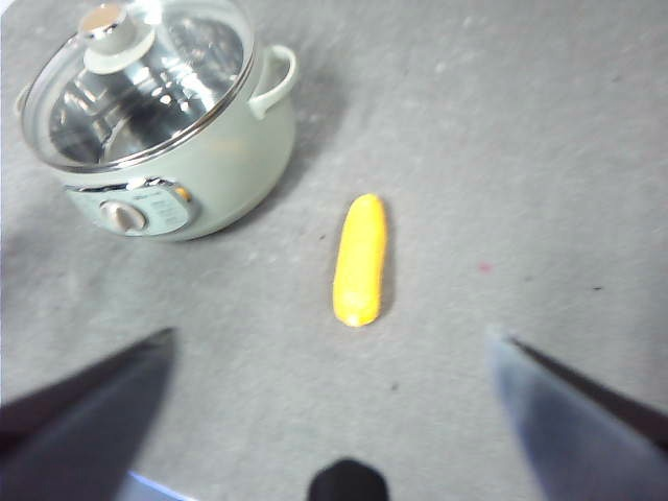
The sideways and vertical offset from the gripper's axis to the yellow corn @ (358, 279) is 0.015 m right and 0.099 m down.
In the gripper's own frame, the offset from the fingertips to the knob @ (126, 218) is 0.194 m left, 0.056 m down and 0.292 m forward.
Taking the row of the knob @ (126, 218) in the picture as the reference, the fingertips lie below it.
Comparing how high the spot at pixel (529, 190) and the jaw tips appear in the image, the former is higher.
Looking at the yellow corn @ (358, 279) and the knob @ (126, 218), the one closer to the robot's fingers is the yellow corn.
